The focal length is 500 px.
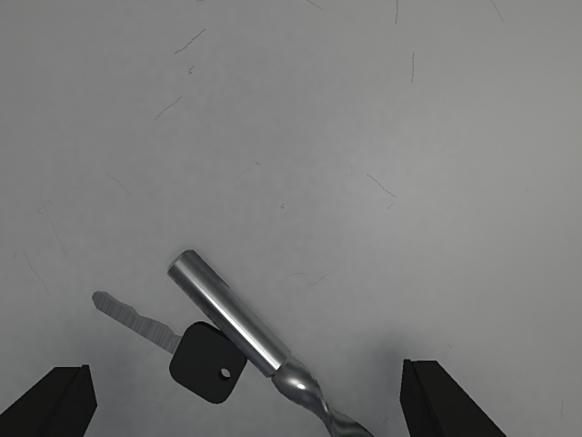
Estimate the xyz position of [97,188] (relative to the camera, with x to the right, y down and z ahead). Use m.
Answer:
(-0.062, -0.010, 0.160)

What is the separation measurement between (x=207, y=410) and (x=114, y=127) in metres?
0.095

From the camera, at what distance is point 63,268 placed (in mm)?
166

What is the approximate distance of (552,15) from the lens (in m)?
0.126

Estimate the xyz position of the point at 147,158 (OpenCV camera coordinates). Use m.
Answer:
(-0.045, -0.019, 0.155)

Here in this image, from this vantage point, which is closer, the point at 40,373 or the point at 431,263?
the point at 431,263

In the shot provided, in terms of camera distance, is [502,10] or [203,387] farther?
[203,387]

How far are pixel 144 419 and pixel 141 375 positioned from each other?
15 mm

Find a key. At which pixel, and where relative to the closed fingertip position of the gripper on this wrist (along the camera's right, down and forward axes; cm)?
(187, 350), offset (-2.2, 0.0, 2.9)

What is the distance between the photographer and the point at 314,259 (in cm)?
14.7

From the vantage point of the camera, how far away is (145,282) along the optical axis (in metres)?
0.160

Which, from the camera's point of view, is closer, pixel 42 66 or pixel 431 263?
pixel 431 263

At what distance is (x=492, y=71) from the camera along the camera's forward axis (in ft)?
0.428

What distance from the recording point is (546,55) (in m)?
0.127

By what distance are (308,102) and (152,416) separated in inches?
4.48

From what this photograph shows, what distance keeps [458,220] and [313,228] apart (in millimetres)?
41

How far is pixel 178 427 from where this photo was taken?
164 millimetres

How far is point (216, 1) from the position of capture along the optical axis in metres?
0.145
